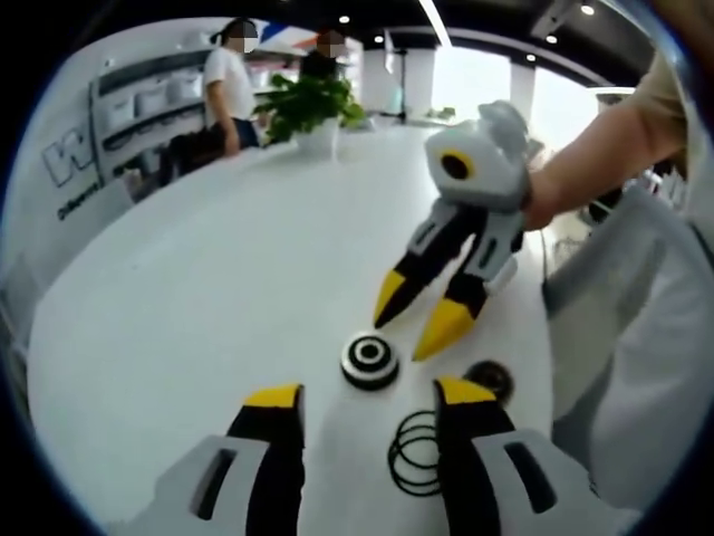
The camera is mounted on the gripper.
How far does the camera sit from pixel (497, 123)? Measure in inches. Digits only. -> 4.7
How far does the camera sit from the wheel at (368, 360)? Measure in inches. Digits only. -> 6.2
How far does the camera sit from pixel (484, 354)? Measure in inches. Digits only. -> 6.9
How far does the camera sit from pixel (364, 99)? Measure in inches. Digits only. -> 137.1
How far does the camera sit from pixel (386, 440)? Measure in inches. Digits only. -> 5.1
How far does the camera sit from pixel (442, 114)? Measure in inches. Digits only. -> 122.2
